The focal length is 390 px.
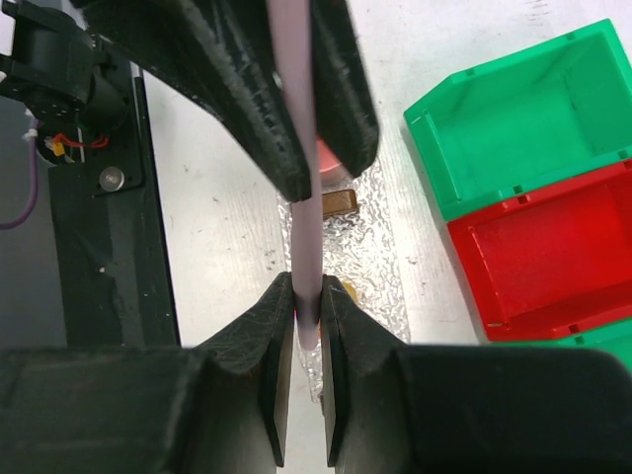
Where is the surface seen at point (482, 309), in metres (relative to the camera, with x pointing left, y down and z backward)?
(-0.160, 0.070, -0.367)

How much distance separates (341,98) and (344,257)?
35.4 centimetres

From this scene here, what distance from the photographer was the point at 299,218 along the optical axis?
4.18 inches

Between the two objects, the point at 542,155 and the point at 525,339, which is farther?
the point at 542,155

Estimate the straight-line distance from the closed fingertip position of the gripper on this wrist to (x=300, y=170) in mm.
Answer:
84

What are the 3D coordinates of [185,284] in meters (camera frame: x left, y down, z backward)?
(0.146, 0.056, -0.441)

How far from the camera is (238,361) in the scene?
68 millimetres

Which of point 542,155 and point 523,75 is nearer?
point 523,75

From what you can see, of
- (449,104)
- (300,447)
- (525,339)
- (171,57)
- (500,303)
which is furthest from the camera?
(300,447)

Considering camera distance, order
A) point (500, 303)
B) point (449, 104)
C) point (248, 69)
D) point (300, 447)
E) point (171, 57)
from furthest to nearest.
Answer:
point (300, 447), point (449, 104), point (500, 303), point (171, 57), point (248, 69)

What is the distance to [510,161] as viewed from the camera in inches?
15.97

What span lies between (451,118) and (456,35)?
97 mm

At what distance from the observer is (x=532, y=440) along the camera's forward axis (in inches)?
1.16

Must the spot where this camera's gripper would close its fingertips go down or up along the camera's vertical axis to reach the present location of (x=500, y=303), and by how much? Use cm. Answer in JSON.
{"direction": "down", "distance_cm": 4.4}

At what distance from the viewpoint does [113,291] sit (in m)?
0.449

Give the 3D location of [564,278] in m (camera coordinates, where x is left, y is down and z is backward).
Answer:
(-0.252, 0.044, -0.387)

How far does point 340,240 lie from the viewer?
41.7 cm

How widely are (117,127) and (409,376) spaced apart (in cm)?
50.5

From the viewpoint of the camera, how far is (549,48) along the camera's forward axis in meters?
0.336

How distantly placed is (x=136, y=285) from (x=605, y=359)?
0.474 m

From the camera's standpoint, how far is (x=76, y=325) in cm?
45.1

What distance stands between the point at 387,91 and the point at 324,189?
5.37 inches

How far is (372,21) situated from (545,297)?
1.158ft

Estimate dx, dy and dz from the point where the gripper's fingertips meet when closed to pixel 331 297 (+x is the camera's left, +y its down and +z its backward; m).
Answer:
(-0.008, 0.000, 0.033)

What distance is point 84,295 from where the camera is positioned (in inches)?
17.83

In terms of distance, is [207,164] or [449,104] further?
[207,164]

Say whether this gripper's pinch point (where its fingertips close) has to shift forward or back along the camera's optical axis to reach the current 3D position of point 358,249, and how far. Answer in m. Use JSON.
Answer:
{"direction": "forward", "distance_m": 0.266}
